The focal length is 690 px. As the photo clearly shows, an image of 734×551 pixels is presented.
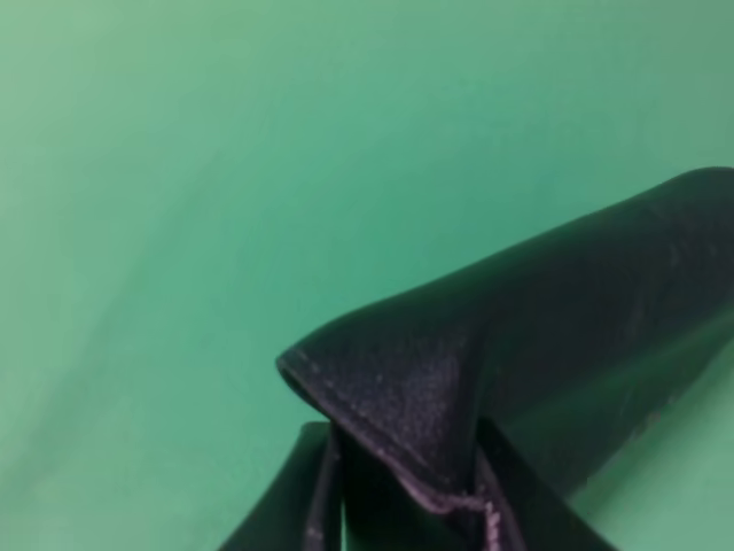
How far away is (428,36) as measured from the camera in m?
0.27

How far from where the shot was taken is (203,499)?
8.75 inches

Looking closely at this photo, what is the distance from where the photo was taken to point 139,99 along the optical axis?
245 millimetres

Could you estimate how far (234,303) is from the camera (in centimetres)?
23.7

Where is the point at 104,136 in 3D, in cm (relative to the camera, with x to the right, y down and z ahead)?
(-8.9, -5.0, 24.0)

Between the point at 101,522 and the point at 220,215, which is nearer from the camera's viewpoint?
the point at 101,522

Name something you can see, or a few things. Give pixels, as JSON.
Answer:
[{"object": "pouch", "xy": [516, 333]}]

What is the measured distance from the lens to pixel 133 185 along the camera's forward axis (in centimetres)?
23.8

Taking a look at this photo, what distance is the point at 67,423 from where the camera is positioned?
219 mm

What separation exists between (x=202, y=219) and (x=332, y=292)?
5.1 centimetres

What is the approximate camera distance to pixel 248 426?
0.23m

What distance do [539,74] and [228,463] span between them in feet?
0.62

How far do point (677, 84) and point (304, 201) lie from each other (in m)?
0.16

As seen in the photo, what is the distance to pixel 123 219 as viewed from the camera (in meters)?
0.23

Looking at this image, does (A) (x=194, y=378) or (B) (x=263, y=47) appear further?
(B) (x=263, y=47)

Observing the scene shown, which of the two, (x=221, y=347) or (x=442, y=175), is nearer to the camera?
(x=221, y=347)

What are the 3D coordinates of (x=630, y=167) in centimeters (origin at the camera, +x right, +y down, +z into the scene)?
(10.5, -4.5, 27.6)

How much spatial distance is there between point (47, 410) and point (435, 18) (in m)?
0.20
